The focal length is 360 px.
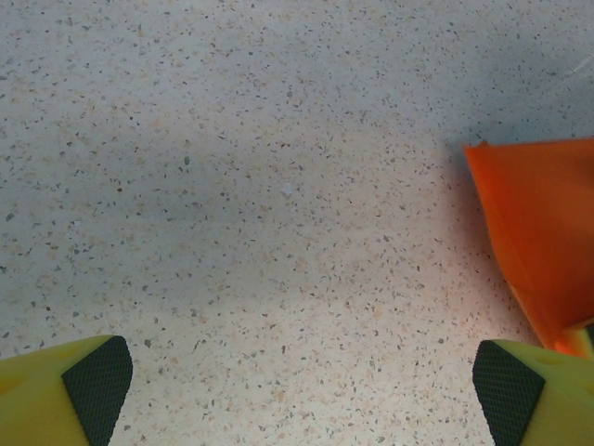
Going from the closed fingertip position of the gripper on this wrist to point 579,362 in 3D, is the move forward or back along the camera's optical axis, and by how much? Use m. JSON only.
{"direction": "back", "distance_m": 0.019}

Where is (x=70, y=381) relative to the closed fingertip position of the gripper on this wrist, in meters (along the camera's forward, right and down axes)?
(-0.022, -0.046, -0.003)

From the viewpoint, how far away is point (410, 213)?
0.250m

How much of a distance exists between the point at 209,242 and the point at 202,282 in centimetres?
2.3

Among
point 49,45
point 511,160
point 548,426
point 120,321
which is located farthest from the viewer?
point 511,160

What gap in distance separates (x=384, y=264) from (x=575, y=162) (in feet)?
0.523

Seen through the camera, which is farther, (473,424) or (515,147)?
(515,147)

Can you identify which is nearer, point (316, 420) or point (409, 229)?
point (316, 420)

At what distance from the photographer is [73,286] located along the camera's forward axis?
186 millimetres

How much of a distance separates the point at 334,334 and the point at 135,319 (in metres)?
0.112

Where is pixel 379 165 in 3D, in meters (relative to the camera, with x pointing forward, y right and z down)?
(0.253, 0.058, -0.040)

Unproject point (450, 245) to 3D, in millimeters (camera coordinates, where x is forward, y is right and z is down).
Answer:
(252, 108, 16)

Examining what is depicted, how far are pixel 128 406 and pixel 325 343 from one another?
0.109 m

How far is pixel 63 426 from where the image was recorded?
69 millimetres

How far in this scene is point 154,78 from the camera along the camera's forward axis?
0.743 ft

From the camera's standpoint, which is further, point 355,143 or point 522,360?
point 355,143

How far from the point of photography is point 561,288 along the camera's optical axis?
21.9 centimetres

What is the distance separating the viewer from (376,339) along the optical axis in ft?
0.727

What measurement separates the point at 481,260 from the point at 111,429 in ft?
0.806

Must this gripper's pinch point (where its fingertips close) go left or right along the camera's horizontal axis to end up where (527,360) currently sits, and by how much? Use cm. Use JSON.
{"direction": "right", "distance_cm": 4.7}

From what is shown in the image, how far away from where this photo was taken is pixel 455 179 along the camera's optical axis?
26.8 centimetres

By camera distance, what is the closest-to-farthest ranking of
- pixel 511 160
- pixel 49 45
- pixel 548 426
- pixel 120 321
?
1. pixel 548 426
2. pixel 120 321
3. pixel 49 45
4. pixel 511 160

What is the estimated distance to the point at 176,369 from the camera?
18.9cm

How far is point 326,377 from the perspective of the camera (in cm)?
20.8

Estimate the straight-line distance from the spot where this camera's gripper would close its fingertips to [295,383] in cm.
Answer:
12.3

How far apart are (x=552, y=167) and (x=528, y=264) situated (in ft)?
0.257

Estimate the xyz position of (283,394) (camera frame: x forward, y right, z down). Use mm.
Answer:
(200, -7, 95)
